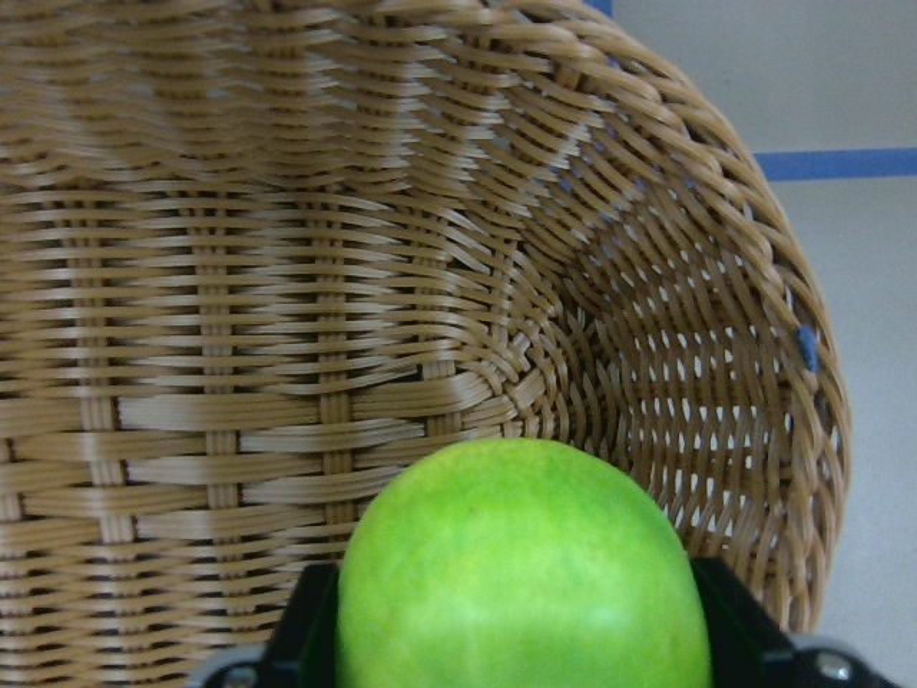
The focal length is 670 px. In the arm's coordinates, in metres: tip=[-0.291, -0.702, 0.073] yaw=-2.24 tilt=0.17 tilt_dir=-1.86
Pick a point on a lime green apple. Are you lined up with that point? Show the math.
Lime green apple: at (510, 565)
Going straight down, the gripper lands at: (510, 583)
Offset right in the image ≈ -0.008 m
Offset up in the image ≈ 0.018 m
Image right, in the arm's axes = (cos(yaw), sin(yaw)) = (cos(-2.24), sin(-2.24)) = (-0.620, -0.784)
Image up, in the arm's axes = (-sin(yaw), cos(yaw)) = (0.784, -0.620)
Move = offset right * image right + offset up * image up = -0.008 * (-0.620, -0.784) + 0.018 * (0.784, -0.620) = (0.019, -0.005) m
Goal = tip + move = (-0.291, -0.702) + (0.019, -0.005) = (-0.272, -0.707) m
Length of the move = sqrt(0.019^2 + (-0.005)^2) = 0.01965 m
Lined up (within 0.02 m)? 0.01965 < 0.02, so yes
